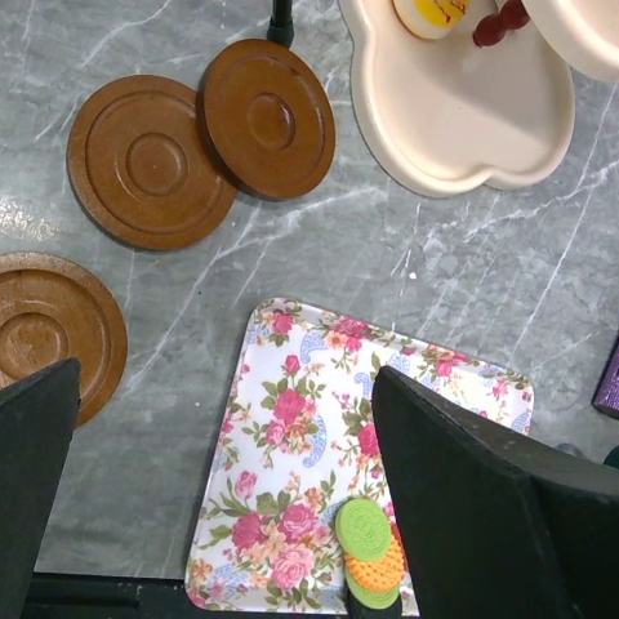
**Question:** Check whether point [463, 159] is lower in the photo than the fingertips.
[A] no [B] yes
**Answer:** [A] no

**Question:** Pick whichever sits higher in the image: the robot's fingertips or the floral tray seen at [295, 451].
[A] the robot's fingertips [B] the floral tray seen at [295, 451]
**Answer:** [A] the robot's fingertips

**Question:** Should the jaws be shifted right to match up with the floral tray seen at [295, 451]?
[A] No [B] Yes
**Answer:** [B] Yes

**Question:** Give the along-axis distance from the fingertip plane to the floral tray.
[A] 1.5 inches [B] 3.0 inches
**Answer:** [B] 3.0 inches

